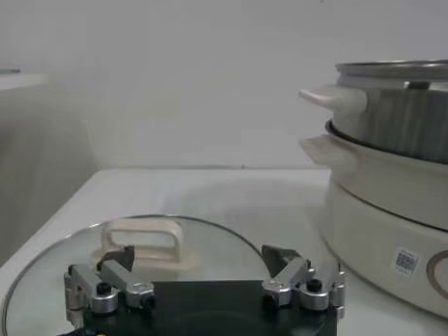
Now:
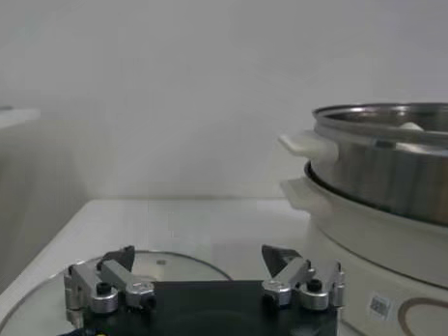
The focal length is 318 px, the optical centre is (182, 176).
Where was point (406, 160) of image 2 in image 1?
[442, 101]
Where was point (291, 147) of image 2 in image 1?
[314, 97]
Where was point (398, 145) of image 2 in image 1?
[434, 85]
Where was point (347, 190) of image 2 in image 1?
[373, 141]
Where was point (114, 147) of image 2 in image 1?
[122, 115]
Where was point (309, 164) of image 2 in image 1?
[330, 122]
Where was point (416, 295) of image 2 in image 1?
[446, 248]
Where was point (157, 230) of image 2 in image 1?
[168, 197]
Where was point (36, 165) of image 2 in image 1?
[43, 134]
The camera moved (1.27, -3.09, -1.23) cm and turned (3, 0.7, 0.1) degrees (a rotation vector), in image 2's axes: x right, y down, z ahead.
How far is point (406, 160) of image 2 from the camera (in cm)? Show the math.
Same point in image 1: (442, 101)
Lens distortion: small
Corrected for the turn = (442, 101) rotated by (-3, -0.7, -0.1) degrees = (433, 119)
Parallax in y = 119 - 160 = -41 px
Pixels from centre = 119 - 176 = -57 px
Depth = (focal length * move down - pixels from centre * move ahead) / parallax = (318 * (-3.09) - (-57) * (-1.23)) / (-41) = (-982.62 - 70.11) / (-41) = -1052.73 / (-41) = 25.7 cm
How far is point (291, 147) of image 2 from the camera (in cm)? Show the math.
Same point in image 1: (314, 97)
Lens distortion: small
Corrected for the turn = (314, 97) rotated by (-3, -0.7, -0.1) degrees = (308, 115)
Parallax in y = 115 - 147 = -32 px
Pixels from centre = 115 - 176 = -61 px
Depth = (focal length * move down - pixels from centre * move ahead) / parallax = (318 * (-3.09) - (-61) * (-1.23)) / (-32) = (-982.62 - 75.03) / (-32) = -1057.65 / (-32) = 33.1 cm
